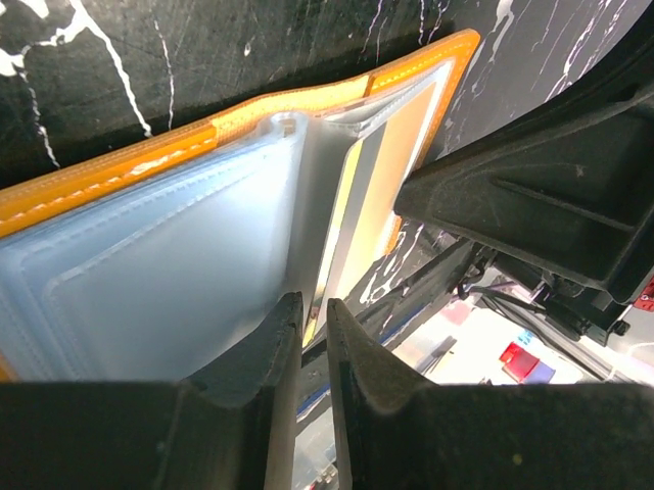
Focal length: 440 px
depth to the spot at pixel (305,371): 27cm
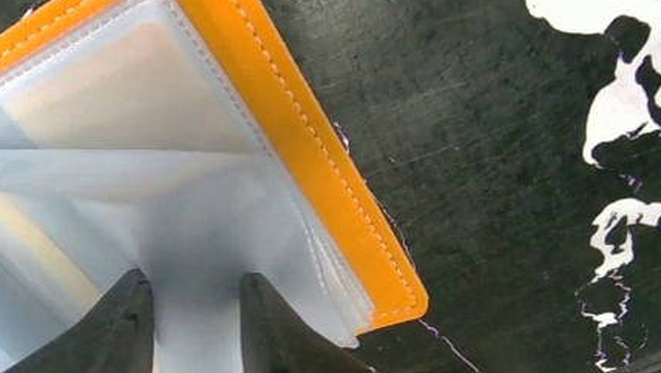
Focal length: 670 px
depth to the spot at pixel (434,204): 15cm
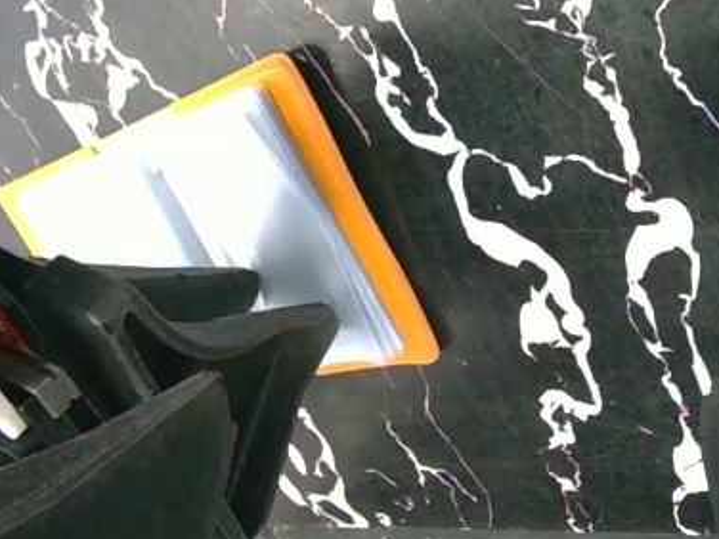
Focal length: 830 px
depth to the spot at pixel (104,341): 17cm
